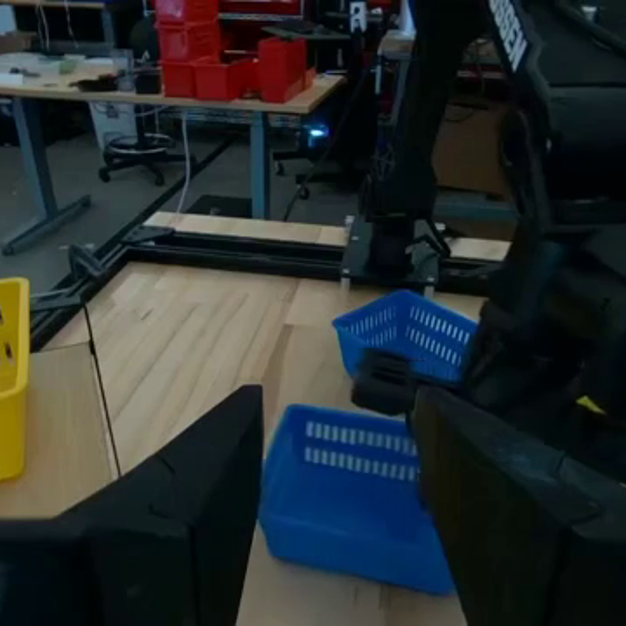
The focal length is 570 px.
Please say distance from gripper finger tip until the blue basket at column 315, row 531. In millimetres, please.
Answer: 283mm
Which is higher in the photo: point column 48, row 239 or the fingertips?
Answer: point column 48, row 239
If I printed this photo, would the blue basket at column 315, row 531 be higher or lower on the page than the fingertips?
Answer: lower
